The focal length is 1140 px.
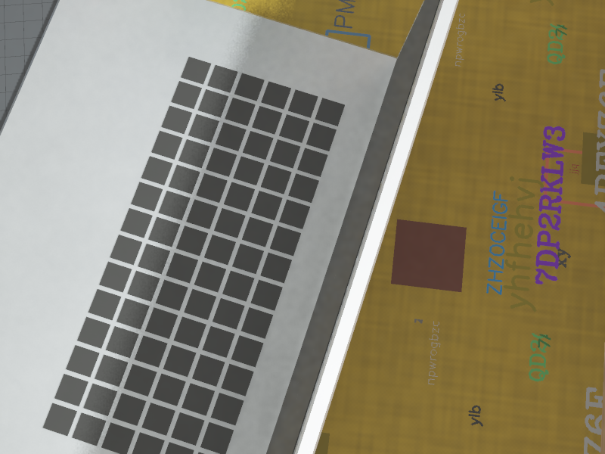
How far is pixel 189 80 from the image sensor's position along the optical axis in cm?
76.9

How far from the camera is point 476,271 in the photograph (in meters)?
0.746

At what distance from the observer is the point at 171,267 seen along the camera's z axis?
72.8 centimetres

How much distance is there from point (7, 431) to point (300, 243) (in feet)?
0.709

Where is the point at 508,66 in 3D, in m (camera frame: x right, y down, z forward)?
(0.143, -0.111, 0.792)

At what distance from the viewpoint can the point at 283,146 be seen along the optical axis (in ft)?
2.478

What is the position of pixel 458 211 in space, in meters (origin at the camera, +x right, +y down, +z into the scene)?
(0.104, -0.010, 0.759)

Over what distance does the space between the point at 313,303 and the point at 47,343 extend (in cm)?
16.8

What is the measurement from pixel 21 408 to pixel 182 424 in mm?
99

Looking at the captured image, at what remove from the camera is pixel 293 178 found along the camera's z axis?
75.0 centimetres

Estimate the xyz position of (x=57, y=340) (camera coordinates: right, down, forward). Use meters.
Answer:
(-0.153, 0.071, 0.713)

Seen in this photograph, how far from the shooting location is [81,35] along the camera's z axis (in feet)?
2.550

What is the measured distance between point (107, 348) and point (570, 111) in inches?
13.77

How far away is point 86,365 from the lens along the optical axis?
0.708 meters

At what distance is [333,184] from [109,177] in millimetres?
147

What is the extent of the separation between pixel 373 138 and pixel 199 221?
126 mm

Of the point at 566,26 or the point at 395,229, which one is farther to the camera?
the point at 566,26

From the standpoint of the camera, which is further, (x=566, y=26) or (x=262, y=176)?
(x=566, y=26)

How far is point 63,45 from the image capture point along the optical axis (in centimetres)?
77.5

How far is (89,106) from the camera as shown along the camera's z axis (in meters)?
0.762

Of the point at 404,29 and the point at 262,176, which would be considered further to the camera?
the point at 404,29
